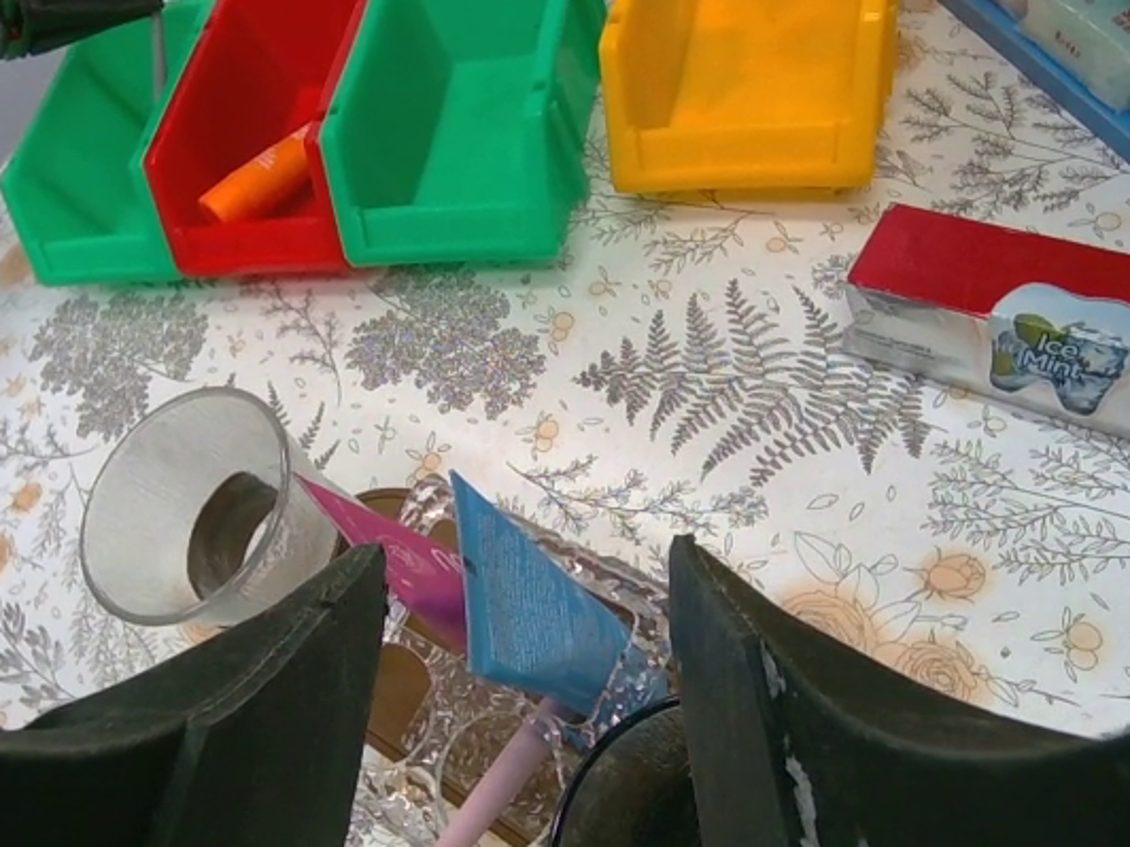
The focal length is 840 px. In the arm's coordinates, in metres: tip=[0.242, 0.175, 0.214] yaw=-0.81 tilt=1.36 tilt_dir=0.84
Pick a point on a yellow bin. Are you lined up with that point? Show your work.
Yellow bin: pixel (748, 52)
Going straight down, the gripper lands at: (646, 672)
Error right in the picture ~ 0.055 m
Error up in the picture ~ 0.347 m
Picture right, in the arm's axes = (cos(yaw), sin(yaw)) = (cos(-0.81), sin(-0.81)) = (0.689, -0.724)
Picture up, in the arm's axes = (-sin(yaw), cos(yaw)) = (0.724, 0.689)
Move = error right * picture right + error up * picture up = 0.055 * (0.689, -0.724) + 0.347 * (0.724, 0.689) = (0.289, 0.199) m
New position = tip + move = (0.242, 0.175) + (0.289, 0.199) = (0.531, 0.374) m
Length of the move = sqrt(0.289**2 + 0.199**2) = 0.351 m
Lined up (within 0.02 m)? 0.351 >= 0.02, so no
